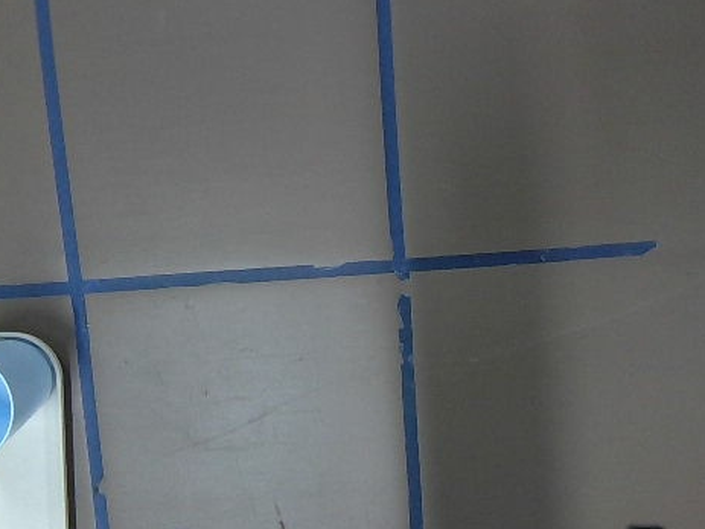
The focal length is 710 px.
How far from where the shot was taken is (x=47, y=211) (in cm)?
51.9

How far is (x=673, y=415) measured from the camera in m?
0.53

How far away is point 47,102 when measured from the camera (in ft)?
1.68

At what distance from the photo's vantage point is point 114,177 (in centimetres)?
51.7

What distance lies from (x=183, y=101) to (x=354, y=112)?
0.403ft

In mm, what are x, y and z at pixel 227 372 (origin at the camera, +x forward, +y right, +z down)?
(529, -94, 81)

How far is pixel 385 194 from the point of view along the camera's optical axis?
516 millimetres

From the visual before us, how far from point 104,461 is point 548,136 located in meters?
0.41

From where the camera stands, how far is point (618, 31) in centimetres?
50.5

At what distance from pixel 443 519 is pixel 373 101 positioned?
318 millimetres

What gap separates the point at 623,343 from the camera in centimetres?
52.4

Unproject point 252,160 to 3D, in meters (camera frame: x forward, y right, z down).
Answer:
(0.515, -0.073, -0.075)

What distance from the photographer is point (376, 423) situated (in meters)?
0.53

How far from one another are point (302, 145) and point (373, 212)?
0.232 ft

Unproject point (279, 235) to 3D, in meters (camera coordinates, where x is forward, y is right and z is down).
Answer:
(0.519, -0.054, -0.021)

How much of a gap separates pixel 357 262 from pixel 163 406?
18.3 centimetres

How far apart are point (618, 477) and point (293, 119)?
0.36 m

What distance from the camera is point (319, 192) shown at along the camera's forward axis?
0.52 m
